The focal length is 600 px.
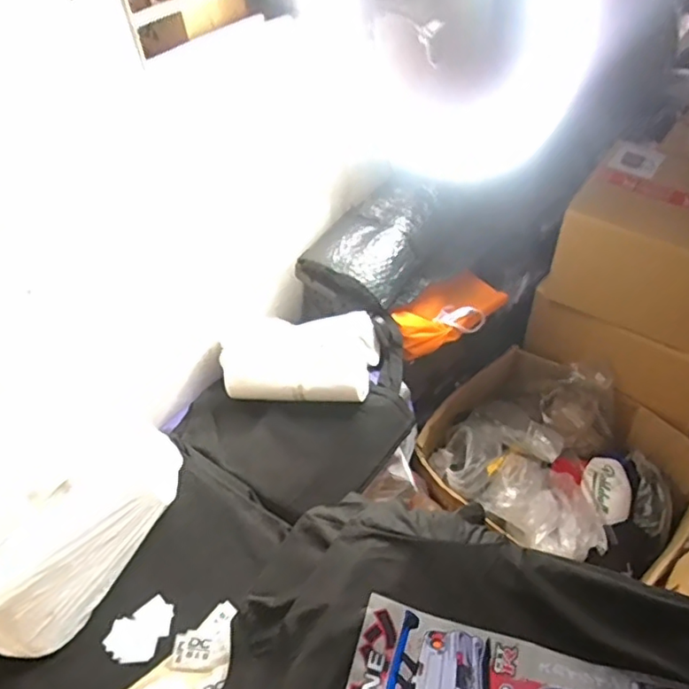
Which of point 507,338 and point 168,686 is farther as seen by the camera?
point 507,338

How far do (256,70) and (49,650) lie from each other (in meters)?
1.104

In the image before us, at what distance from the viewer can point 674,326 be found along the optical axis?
45.85 inches

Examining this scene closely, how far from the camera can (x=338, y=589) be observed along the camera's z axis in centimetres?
71.7

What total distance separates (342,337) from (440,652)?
60.1cm

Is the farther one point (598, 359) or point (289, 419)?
point (598, 359)

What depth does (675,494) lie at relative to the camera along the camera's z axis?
1307mm

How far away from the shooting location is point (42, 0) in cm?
75.8

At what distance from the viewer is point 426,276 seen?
1.243 m

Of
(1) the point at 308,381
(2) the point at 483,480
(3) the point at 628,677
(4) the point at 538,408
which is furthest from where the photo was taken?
(4) the point at 538,408

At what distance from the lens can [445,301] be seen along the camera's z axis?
1.256 meters

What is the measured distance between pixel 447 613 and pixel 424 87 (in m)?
1.630

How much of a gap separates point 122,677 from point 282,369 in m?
0.550

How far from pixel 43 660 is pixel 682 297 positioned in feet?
3.939

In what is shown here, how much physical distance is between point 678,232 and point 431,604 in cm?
76.6

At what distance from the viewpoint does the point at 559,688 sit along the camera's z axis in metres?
0.665

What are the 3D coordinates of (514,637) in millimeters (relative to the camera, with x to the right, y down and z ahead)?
(216, 371, 701)

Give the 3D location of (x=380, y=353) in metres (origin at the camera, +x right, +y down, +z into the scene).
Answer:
(0.072, 0.023, 1.145)

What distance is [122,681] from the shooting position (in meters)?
0.734

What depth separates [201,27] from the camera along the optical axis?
44.47 inches

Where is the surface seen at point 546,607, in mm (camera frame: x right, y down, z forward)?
(260, 340, 714)

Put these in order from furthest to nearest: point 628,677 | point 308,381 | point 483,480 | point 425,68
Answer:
point 425,68
point 483,480
point 308,381
point 628,677
